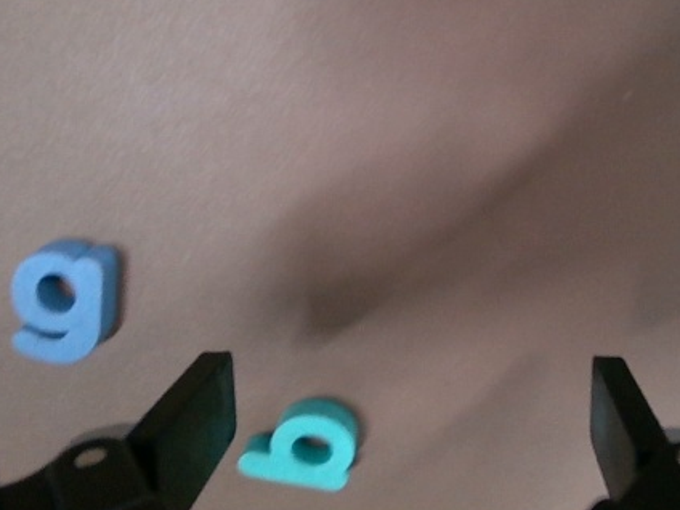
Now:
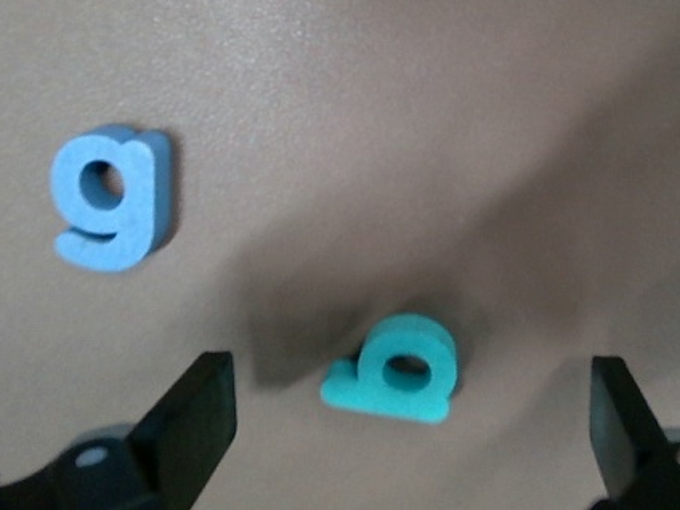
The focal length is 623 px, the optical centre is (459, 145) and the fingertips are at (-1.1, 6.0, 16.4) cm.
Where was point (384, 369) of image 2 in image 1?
[292, 447]
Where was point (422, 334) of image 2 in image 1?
[327, 418]
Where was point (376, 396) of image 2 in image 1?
[284, 468]
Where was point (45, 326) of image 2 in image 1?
[0, 403]
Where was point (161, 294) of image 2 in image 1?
[104, 377]
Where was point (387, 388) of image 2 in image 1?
[294, 462]
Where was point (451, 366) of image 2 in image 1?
[350, 445]
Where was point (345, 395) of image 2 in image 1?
[258, 466]
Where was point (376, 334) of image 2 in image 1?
[287, 417]
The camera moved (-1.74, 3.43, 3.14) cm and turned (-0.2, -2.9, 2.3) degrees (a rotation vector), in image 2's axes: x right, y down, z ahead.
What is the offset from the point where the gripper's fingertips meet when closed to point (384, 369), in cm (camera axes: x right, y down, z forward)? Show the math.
In image 1: (292, 447)
Lens distortion: small
Without the rotation = (292, 447) rotated by (0.2, 2.9, -2.3) degrees = (338, 447)
Disparity in y = 447 - 369 = 78 px
Pixels from centre = 447 - 145 = 302 px
Depth = (focal length * move down - pixels from centre * move ahead) / disparity = (623 * 3.43 - 302 * 3.14) / 78 = (2136.89 - 948.28) / 78 = 1188.61 / 78 = 15.2 cm
Right of the camera = (x - centre x) * depth / focal length = (384 - 459) * 15.2 / 623 = -1.8 cm
Down from the camera = (y - centre y) * depth / focal length = (369 - 145) * 15.2 / 623 = 5.5 cm
Offset = (right, down, depth) - fingertips = (-1.8, 5.5, 15.2) - (-1.1, 6.0, 16.4) = (-0.7, -0.5, -1.2) cm
If I closed now, would that point be between the fingertips? yes
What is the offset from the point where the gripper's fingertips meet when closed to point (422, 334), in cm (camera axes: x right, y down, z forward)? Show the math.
In image 1: (327, 418)
Lens distortion: small
Without the rotation = (327, 418) rotated by (0.2, 2.9, -2.3) degrees = (371, 417)
Disparity in y = 417 - 334 = 83 px
Pixels from centre = 417 - 145 = 272 px
Depth = (focal length * move down - pixels from centre * move ahead) / disparity = (623 * 3.43 - 272 * 3.14) / 83 = (2136.89 - 854.08) / 83 = 1282.81 / 83 = 15.5 cm
Right of the camera = (x - centre x) * depth / focal length = (422 - 459) * 15.5 / 623 = -0.9 cm
Down from the camera = (y - centre y) * depth / focal length = (334 - 145) * 15.5 / 623 = 4.7 cm
Offset = (right, down, depth) - fingertips = (-0.9, 4.7, 15.5) - (-1.1, 6.0, 16.4) = (0.2, -1.3, -0.9) cm
If I closed now, would that point be between the fingertips? maybe
